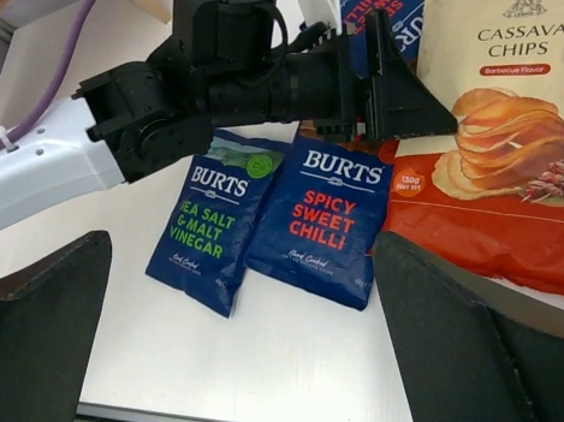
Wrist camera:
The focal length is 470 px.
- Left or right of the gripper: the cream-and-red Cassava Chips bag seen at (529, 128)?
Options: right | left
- right
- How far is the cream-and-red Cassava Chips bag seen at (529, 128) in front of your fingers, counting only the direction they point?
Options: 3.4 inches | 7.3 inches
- 7.3 inches
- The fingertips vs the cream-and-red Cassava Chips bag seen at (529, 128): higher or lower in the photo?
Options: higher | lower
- lower
